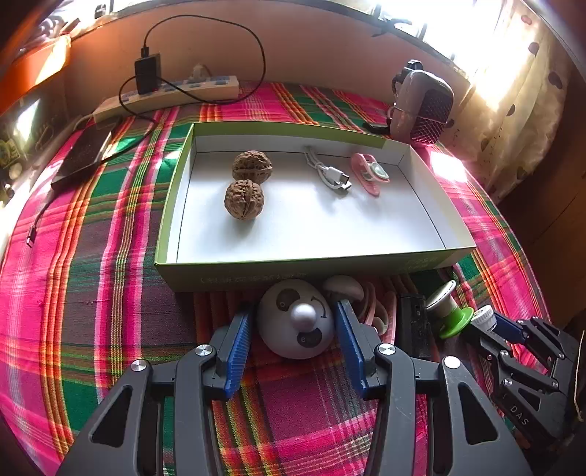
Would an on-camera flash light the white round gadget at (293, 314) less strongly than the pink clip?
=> No.
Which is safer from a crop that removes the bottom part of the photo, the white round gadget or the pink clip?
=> The pink clip.
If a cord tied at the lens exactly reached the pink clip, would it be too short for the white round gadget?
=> No.
